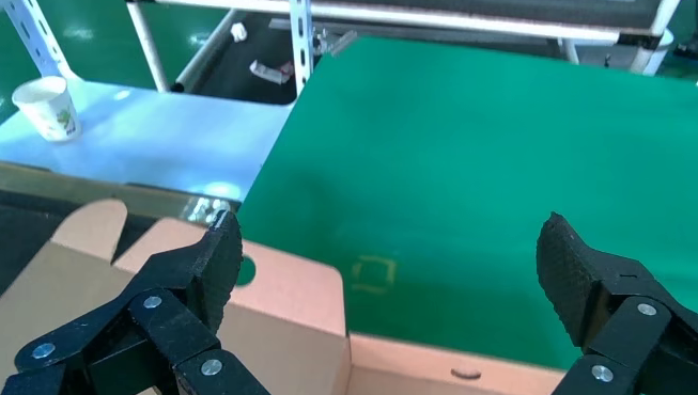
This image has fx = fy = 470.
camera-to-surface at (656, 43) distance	845 millimetres
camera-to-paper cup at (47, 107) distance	698 millimetres
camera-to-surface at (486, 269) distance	401 millimetres
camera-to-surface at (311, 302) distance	304 millimetres
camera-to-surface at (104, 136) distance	751 millimetres
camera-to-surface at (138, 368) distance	104 millimetres
